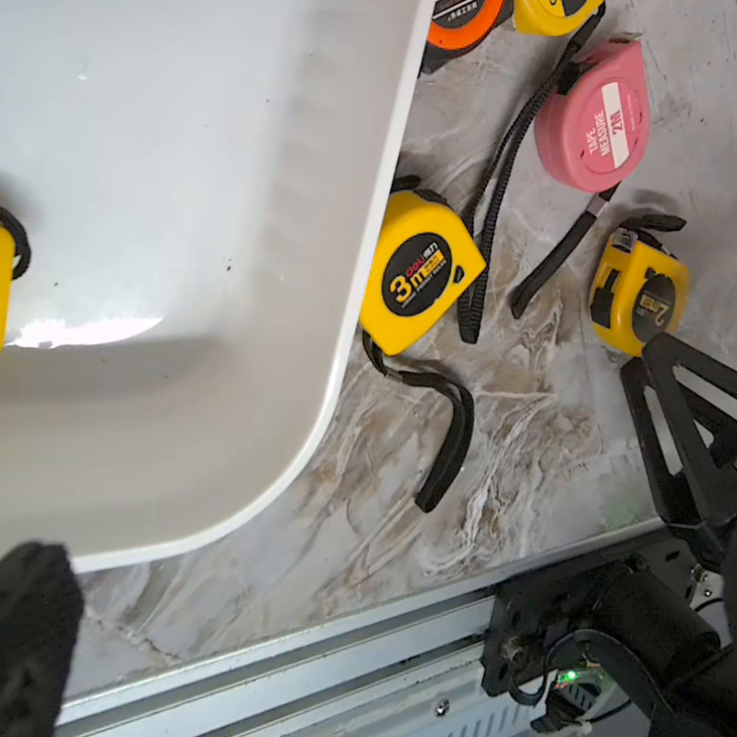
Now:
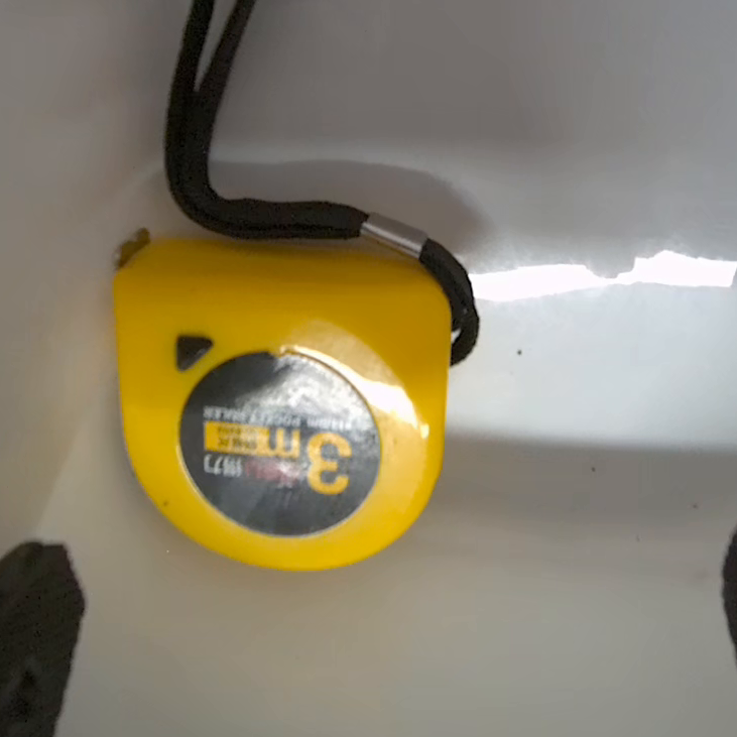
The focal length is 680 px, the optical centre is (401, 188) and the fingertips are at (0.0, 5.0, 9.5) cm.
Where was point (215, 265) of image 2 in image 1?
out of view
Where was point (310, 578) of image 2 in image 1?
out of view
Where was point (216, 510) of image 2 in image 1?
out of view
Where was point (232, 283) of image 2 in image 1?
out of view
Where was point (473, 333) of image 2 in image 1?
[27, 261]
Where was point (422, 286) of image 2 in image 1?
out of view
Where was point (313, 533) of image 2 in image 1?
out of view
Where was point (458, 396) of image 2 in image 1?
[16, 304]
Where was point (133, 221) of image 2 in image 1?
out of view
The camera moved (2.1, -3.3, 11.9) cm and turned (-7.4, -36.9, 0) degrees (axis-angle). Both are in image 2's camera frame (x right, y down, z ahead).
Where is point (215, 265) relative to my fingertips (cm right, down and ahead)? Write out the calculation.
In image 1: out of view, so can't triangulate
Depth ≈ 11.5 cm
Right of the camera = (x − centre x) × depth ÷ focal length = (215 − 401) × 11.5 ÷ 680 = -3.1 cm
Down from the camera = (y − centre y) × depth ÷ focal length = (265 − 188) × 11.5 ÷ 680 = 1.3 cm
From the fingertips = (right, down, depth) − fingertips = (-3.1, 1.3, 11.5) − (0.0, 5.0, 9.5) = (-3.1, -3.7, 2.0) cm
Between the fingers? no
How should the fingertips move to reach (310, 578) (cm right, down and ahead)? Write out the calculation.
In image 1: out of view, so can't triangulate
Depth ≈ 13.3 cm
Right of the camera ≈ -1.8 cm
Down from the camera ≈ 7.1 cm
From the fingertips = (right, down, depth) − fingertips = (-1.8, 7.1, 13.3) − (0.0, 5.0, 9.5) = (-1.8, 2.1, 3.8) cm
Between the fingers? no
